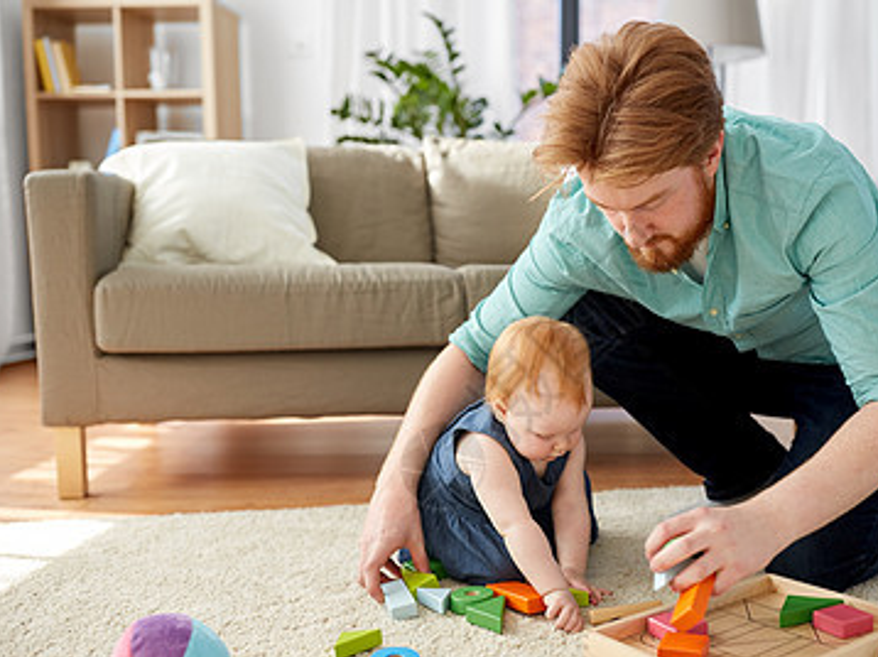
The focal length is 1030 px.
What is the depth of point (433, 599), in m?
1.370
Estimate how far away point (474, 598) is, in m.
1.367
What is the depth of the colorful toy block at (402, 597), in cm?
134.7
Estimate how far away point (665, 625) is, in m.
1.136
